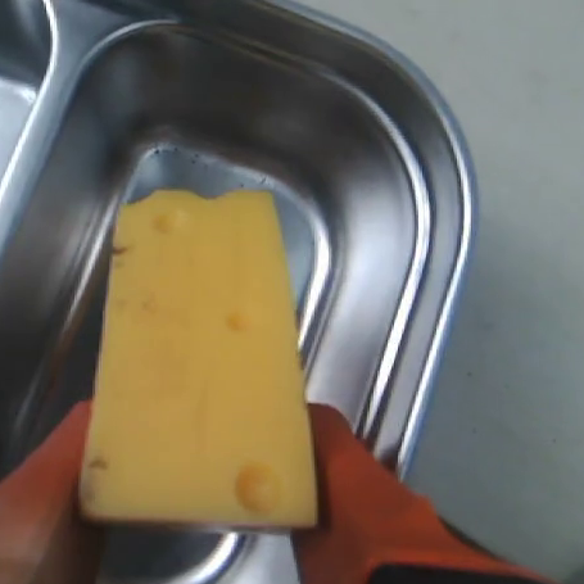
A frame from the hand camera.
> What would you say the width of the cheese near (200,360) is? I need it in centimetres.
Roughly 3.3 cm.
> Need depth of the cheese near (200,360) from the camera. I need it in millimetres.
Roughly 105 mm.
